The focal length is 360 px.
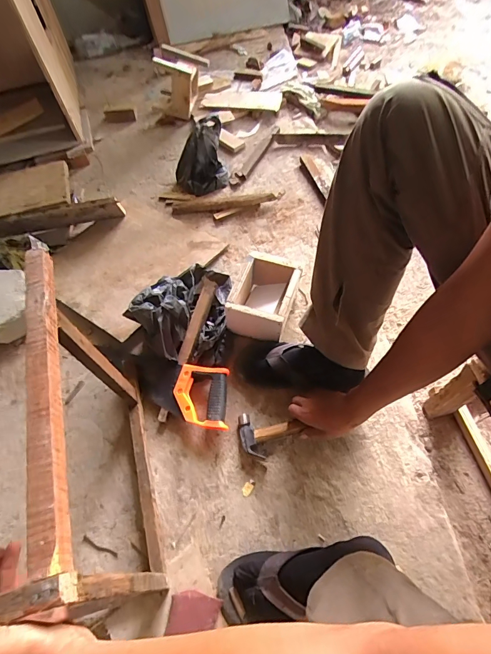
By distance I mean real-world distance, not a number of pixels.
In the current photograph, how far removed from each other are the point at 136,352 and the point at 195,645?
0.64m

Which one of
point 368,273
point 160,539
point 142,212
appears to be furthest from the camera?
point 142,212

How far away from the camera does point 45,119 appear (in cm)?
123.8

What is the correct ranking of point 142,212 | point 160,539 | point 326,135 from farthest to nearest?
point 326,135 > point 142,212 > point 160,539

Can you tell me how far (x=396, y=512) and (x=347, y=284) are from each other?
0.40m

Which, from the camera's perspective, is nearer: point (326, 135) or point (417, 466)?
point (417, 466)

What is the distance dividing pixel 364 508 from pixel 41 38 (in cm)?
151.9

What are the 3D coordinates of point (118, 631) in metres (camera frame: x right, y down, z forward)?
(-0.193, 0.464, 0.544)

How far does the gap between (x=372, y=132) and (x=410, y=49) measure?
4.987 ft

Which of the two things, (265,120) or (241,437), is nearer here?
(241,437)

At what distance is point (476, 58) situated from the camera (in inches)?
57.19

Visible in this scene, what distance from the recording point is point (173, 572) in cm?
58.4

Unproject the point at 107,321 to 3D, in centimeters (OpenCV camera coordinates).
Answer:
(-31.7, -1.3, 83.7)

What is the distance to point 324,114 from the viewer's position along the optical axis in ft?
4.19

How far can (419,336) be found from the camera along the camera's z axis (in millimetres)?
448

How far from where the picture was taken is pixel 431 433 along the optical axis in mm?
708

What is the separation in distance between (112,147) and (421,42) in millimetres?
1373

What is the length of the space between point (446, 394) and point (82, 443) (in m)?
0.69

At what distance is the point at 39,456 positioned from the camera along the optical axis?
35.0 cm

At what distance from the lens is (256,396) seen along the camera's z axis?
28.99 inches

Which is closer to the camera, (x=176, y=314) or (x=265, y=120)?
(x=176, y=314)

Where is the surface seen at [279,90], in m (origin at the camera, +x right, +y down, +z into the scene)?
(0.124, -0.852, 1.326)

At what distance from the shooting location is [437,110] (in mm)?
413
